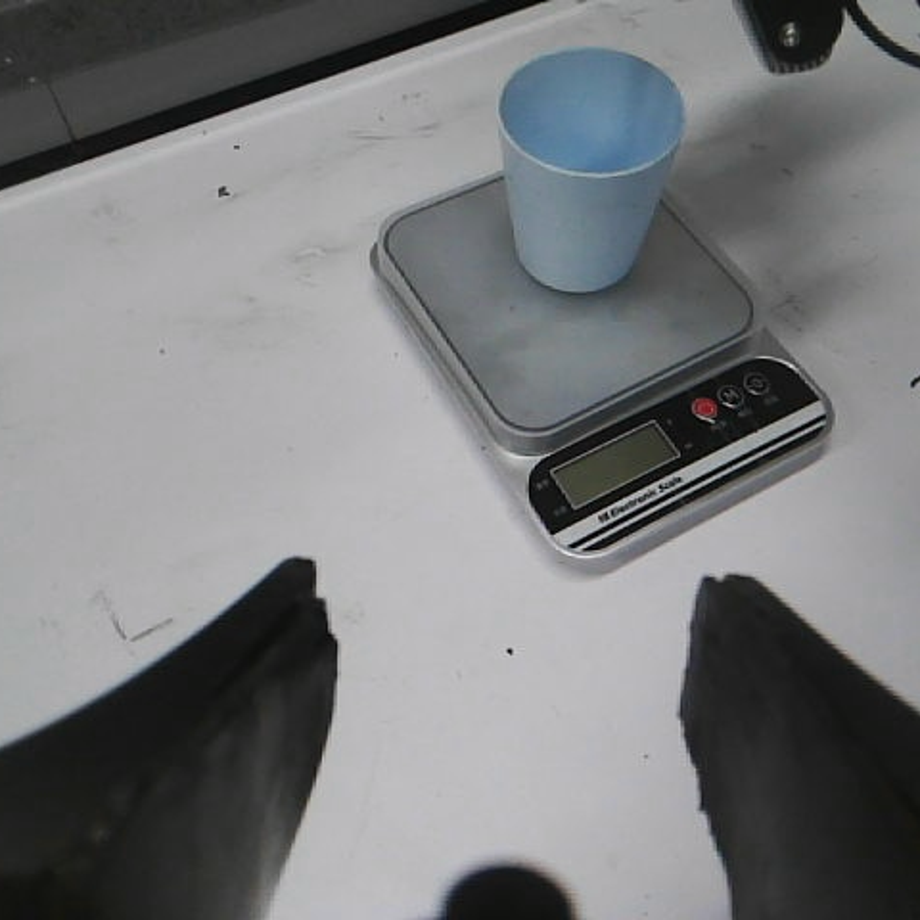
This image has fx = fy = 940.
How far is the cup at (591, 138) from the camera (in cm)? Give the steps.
True size ≈ 10.1 cm
Edge pixels: (591, 48), (591, 290)
Apparent size = 290 - 48 = 242 px
Distance = focal length · true size / apparent size = 940 · 10.1 / 242 = 39.2 cm
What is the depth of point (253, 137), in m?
0.537
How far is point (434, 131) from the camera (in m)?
0.545
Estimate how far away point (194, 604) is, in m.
0.384
